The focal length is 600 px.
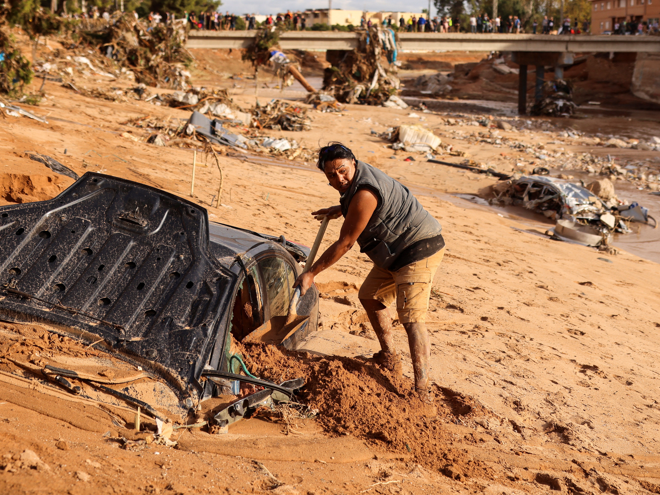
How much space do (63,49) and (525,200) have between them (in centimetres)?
2253

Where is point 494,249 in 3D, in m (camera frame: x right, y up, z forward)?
(2.76, -0.02, 10.10)

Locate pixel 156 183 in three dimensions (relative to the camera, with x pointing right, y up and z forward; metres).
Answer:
(-2.69, 0.99, 9.16)

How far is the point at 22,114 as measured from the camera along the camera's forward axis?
11895 mm

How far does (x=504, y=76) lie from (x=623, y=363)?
47784mm

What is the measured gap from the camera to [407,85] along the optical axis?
4939cm

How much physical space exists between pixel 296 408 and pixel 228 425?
57 centimetres

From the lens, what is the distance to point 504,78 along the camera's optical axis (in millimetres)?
49592

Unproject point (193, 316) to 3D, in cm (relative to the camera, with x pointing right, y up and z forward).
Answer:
(-74, -37, 323)

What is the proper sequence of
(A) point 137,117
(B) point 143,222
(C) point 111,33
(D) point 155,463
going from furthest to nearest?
(C) point 111,33 → (A) point 137,117 → (B) point 143,222 → (D) point 155,463

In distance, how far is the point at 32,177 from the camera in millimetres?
7245

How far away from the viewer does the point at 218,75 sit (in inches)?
1747

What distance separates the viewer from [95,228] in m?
3.57

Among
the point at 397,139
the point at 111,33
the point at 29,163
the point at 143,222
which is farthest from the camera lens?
the point at 111,33

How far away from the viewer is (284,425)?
354 centimetres

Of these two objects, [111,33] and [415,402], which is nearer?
[415,402]

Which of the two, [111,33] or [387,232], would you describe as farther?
[111,33]

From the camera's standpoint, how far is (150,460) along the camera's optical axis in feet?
8.93

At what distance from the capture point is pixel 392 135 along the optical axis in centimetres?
2021

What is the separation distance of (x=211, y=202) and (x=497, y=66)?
47093 millimetres

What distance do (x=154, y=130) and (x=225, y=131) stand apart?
1.93m

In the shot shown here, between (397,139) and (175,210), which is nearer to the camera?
(175,210)

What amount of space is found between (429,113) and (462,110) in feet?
23.5
